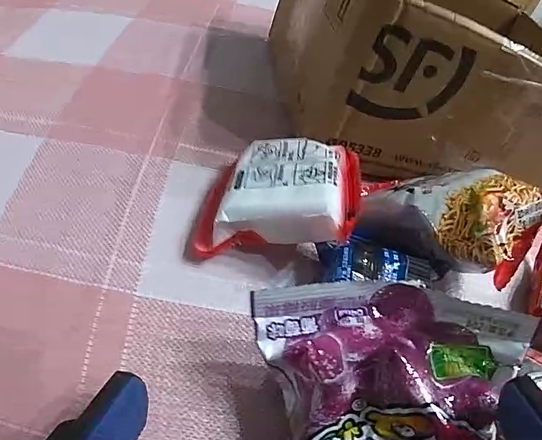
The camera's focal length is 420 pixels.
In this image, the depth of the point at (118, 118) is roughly 11 inches.
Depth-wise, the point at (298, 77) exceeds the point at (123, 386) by 7 inches.
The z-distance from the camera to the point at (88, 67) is 12 inches.
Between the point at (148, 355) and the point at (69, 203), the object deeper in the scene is the point at (69, 203).
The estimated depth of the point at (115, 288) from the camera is 8 inches.
